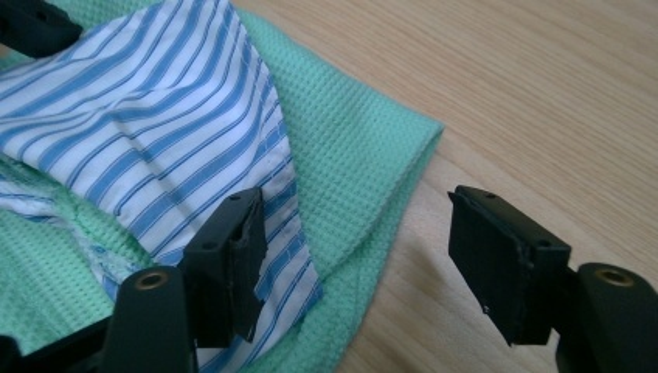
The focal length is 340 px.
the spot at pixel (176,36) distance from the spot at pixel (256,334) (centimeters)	10.3
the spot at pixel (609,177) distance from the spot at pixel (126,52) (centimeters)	18.8
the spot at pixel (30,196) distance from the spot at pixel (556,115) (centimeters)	19.0
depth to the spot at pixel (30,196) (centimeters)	9.4
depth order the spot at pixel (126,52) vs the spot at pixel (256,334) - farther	spot at pixel (126,52)
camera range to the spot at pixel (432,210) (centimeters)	12.5
